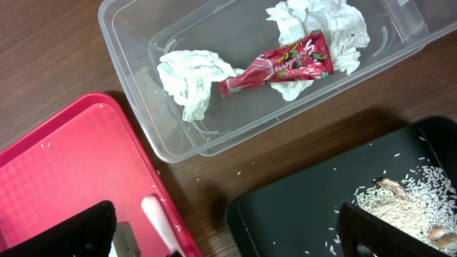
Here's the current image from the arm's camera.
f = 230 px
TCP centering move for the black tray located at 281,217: 7.0 cm right; 15.8 cm down.
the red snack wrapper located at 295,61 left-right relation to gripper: Right.
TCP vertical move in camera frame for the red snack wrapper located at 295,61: Up.
